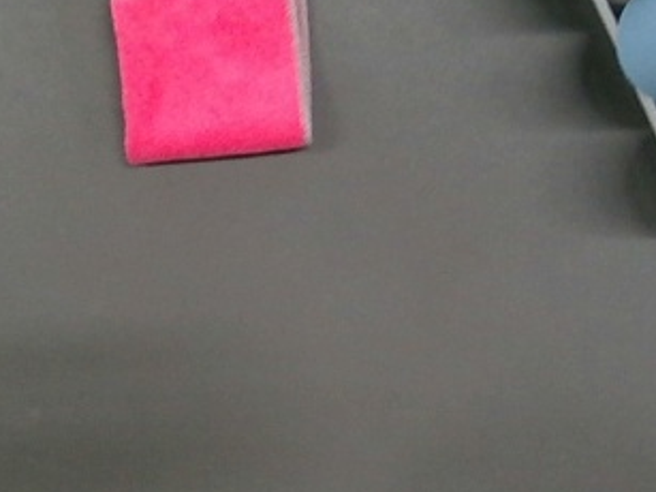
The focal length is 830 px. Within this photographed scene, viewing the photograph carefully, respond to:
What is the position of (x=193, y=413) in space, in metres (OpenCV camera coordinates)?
(-0.097, 0.120, 0.583)

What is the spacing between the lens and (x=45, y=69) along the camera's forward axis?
53.9 cm

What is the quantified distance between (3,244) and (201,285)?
5.51 inches

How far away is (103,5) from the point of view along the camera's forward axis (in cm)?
53.4

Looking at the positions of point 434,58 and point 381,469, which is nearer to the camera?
point 434,58

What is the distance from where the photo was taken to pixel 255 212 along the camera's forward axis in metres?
0.561

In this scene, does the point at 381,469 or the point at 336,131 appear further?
the point at 381,469

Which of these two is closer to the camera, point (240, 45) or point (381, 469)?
point (240, 45)

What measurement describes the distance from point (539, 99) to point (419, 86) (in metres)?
0.079

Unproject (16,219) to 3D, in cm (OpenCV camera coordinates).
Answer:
(-21.4, -1.8, 55.5)

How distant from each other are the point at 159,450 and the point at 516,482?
0.853ft

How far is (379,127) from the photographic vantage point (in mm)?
556

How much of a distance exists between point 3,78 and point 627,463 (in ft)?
1.677

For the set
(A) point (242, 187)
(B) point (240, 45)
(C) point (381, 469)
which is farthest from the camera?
(C) point (381, 469)

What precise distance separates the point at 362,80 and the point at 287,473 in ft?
0.925

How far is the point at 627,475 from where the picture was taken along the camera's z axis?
1.985 feet

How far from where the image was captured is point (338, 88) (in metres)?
0.550

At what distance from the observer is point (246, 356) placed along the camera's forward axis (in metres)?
0.578

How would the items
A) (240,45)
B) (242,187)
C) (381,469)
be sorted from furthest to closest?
(381,469) → (242,187) → (240,45)

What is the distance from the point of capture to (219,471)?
59.1 centimetres

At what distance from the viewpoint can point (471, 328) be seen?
1.909 ft

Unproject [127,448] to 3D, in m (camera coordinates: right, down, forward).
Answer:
(-0.146, 0.147, 0.586)

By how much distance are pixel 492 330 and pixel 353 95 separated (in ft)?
0.618
